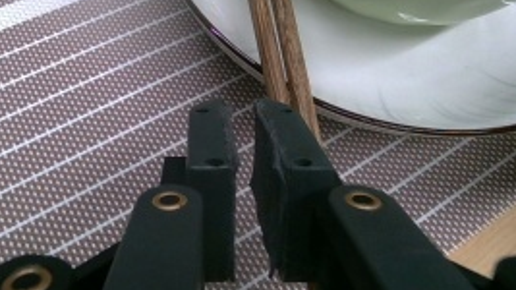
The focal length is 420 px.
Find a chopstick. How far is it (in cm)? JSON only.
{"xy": [283, 66], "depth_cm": 11.2}
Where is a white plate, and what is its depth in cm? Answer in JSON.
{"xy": [487, 76], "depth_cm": 15.6}
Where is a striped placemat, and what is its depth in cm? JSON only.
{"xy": [6, 60], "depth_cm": 15.7}
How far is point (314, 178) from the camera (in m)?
0.073
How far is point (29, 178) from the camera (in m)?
0.137
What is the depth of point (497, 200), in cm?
14.4
